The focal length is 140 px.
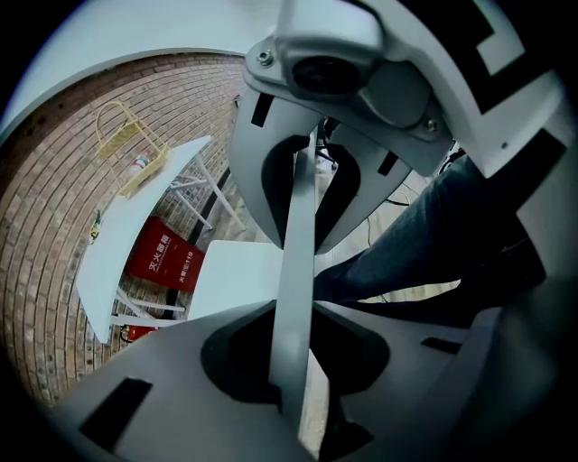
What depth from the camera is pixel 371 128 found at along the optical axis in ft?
0.209

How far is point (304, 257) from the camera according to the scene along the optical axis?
62mm

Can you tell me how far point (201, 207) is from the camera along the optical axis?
3.718ft

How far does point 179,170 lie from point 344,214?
0.512m

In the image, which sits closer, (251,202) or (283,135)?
(283,135)

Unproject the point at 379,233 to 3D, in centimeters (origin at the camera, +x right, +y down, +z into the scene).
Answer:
(72.0, -0.3, 100.0)

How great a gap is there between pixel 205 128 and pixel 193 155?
3.409 ft

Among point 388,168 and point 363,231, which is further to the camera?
point 363,231

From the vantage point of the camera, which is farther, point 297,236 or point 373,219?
point 373,219

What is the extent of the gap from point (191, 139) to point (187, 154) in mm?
837

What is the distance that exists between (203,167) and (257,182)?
2.313 feet

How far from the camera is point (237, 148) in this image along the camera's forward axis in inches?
3.38

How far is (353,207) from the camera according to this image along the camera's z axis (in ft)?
0.330

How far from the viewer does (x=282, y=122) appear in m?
0.072

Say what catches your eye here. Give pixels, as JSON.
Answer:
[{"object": "red sign", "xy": [163, 258]}]

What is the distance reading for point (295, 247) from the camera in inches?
2.53

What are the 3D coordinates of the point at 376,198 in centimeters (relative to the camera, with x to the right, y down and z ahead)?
(6.5, -2.7, 9.4)

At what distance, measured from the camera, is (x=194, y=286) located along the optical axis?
2.708 feet
